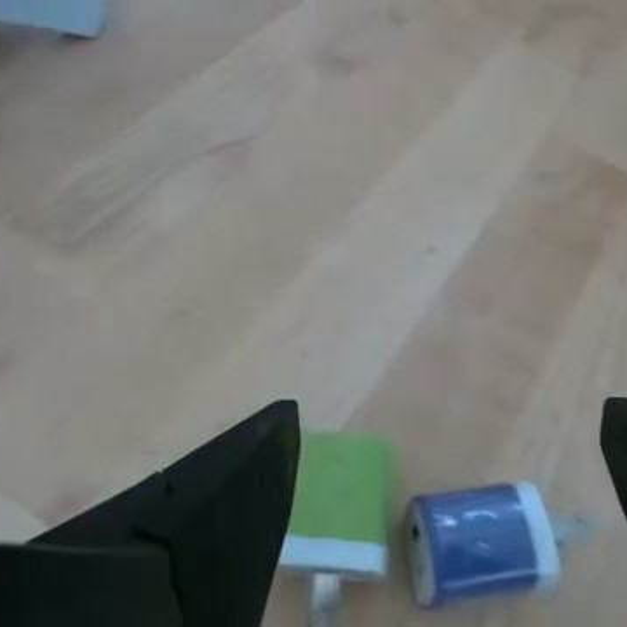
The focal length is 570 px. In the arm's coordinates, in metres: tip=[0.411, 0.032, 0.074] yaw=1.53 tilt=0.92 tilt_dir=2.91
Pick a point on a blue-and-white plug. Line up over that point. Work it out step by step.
Blue-and-white plug: pixel (483, 540)
Where the gripper would land: (394, 481)
Error right in the image ≈ 0.024 m
Error up in the image ≈ -0.014 m
Image right, in the arm's axes = (cos(yaw), sin(yaw)) = (cos(1.53), sin(1.53)) = (0.041, 0.999)
Image up, in the arm's axes = (-sin(yaw), cos(yaw)) = (-0.999, 0.041)
Move = error right × image right + error up × image up = 0.024 × (0.041, 0.999) + (-0.014) × (-0.999, 0.041) = (0.015, 0.023) m
Goal = tip + move = (0.411, 0.032) + (0.015, 0.023) = (0.426, 0.055) m
Length of the move = √(0.015² + 0.023²) = 0.027 m
Lined up before the move (within 0.02 m)? 0.027 ≥ 0.02, so no
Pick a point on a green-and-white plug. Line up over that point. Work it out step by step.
Green-and-white plug: pixel (340, 505)
Where the gripper would land: (394, 481)
Error right in the image ≈ -0.014 m
Error up in the image ≈ -0.007 m
Image right, in the arm's axes = (cos(yaw), sin(yaw)) = (cos(1.53), sin(1.53)) = (0.041, 0.999)
Image up, in the arm's axes = (-sin(yaw), cos(yaw)) = (-0.999, 0.041)
Move = error right × image right + error up × image up = -0.014 × (0.041, 0.999) + (-0.007) × (-0.999, 0.041) = (0.006, -0.014) m
Goal = tip + move = (0.411, 0.032) + (0.006, -0.014) = (0.417, 0.018) m
Length of the move = √(0.006² + (-0.014)²) = 0.015 m
Lined up before the move (within 0.02 m)? 0.015 < 0.02, so yes
